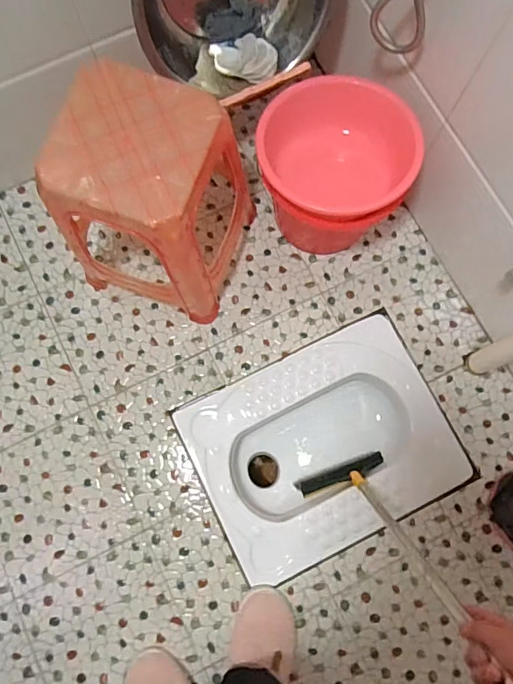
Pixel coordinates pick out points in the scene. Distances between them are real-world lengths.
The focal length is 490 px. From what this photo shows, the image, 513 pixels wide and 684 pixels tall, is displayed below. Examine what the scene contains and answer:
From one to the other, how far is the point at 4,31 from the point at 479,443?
1.477 meters

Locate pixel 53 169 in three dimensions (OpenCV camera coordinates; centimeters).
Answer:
(-32.0, -27.3, 77.4)

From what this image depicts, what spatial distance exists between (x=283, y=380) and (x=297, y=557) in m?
0.384

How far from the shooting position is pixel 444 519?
1.057 m

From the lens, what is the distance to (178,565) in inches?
41.10

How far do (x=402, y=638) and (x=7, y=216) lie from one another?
1310mm

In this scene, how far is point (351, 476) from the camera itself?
3.517 feet

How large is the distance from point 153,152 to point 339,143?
0.424 m

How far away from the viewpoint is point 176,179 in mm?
758

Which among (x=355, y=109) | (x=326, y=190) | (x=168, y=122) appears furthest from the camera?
(x=326, y=190)

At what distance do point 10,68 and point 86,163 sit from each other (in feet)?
2.249

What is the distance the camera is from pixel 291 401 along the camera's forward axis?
3.685 feet

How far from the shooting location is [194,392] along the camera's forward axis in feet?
3.696

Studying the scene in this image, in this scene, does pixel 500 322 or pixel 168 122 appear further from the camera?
pixel 500 322

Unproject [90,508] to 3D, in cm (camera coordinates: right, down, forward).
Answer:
(-35.7, 35.9, 105.6)

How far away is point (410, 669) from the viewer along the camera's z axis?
3.281 ft

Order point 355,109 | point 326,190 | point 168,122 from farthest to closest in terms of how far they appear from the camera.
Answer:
point 326,190 > point 355,109 > point 168,122

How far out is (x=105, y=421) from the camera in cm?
110.4

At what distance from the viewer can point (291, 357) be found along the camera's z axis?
1141 mm

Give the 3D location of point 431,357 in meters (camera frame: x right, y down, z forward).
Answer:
(0.404, 0.035, 1.135)

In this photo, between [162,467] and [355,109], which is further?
[162,467]

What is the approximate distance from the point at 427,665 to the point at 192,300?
89.2cm
